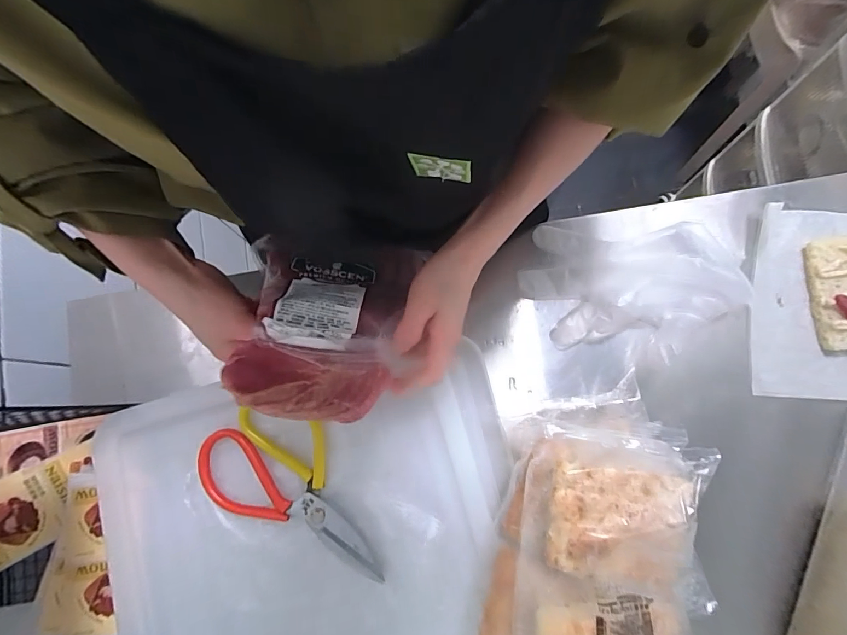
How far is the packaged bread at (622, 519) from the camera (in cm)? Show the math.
Edge pixels: (527, 467), (717, 467)
Real size: about 15.0 cm
Size in the image = 717 - 527 = 190 px
Focal length: about 400 px
Distance from the camera = focal length * real size / size in the image = 400 * 15.0 / 190 = 31.6 cm
